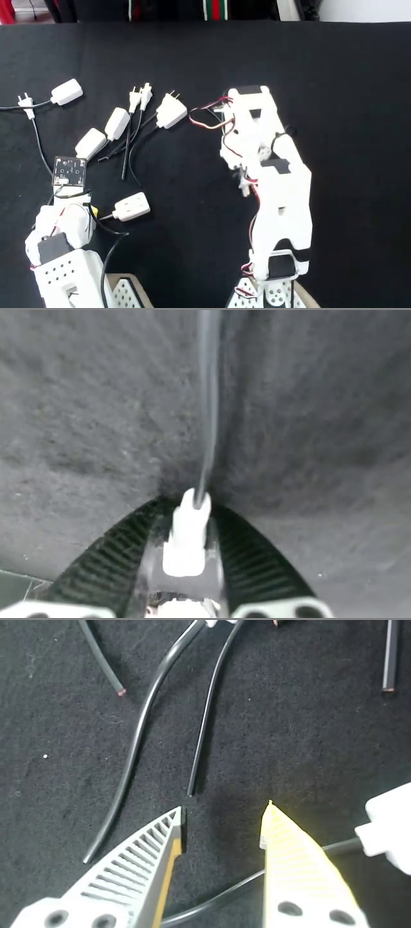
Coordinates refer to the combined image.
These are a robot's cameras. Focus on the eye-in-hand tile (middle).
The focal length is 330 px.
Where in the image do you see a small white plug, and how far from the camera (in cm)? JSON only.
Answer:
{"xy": [187, 540], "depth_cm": 12.0}

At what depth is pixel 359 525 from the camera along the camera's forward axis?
10.7 centimetres

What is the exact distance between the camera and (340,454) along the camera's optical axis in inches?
3.20

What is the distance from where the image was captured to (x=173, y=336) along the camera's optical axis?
6.3 centimetres

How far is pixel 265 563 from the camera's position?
0.312 feet

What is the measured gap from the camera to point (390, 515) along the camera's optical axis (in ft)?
0.324

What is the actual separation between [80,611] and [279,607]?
48 mm

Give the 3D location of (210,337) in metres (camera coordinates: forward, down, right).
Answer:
(0.062, -0.024, 0.001)

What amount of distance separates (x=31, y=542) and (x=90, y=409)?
0.141 m

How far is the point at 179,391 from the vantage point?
7.4cm

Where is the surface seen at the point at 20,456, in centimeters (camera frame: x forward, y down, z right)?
(11.0, -0.2, -6.3)

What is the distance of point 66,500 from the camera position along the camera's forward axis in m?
0.132

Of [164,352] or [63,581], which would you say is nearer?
[164,352]

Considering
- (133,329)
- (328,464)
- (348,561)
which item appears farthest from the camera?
(348,561)

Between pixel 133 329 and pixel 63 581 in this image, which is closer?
pixel 133 329

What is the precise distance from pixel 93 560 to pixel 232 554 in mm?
41

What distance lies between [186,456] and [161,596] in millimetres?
181

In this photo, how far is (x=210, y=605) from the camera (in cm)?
24.0
